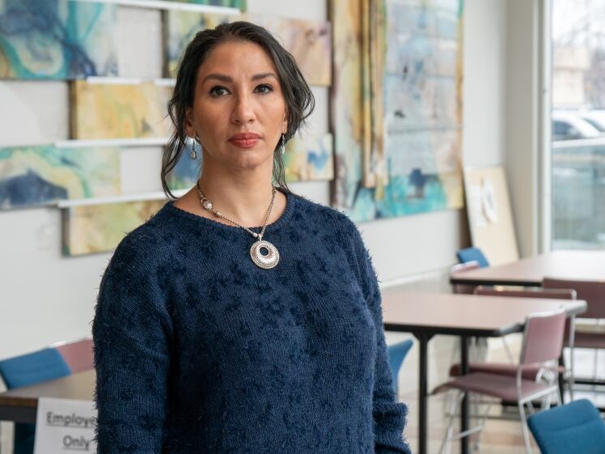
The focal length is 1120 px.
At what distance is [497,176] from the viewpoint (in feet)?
36.3

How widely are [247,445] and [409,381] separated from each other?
6.90m

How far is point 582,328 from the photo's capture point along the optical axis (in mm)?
10709

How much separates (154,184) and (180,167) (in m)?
0.25

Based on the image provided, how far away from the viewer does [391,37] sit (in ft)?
30.2

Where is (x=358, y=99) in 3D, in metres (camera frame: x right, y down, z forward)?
(0.44, -1.00, 8.80)

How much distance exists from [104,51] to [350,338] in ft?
15.6

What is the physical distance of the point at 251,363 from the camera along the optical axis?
1702 millimetres

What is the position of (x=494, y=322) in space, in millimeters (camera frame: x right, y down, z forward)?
(941, 468, 5507)

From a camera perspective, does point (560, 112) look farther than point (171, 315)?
Yes

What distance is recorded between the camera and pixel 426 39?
9780 mm

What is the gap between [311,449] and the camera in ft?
5.74

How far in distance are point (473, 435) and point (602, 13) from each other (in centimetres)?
561

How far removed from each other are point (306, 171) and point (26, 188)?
9.05 feet

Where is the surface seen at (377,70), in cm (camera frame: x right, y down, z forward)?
(60, -126, 900)

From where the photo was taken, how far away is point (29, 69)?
5771 millimetres

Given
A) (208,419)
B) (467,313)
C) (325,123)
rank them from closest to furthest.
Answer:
(208,419), (467,313), (325,123)

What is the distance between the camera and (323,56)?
8.34 m

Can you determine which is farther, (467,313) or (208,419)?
(467,313)

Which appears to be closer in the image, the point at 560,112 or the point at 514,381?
the point at 514,381

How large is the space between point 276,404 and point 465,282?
223 inches

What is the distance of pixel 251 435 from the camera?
5.60 feet

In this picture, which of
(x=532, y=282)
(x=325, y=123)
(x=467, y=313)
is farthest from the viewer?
(x=325, y=123)
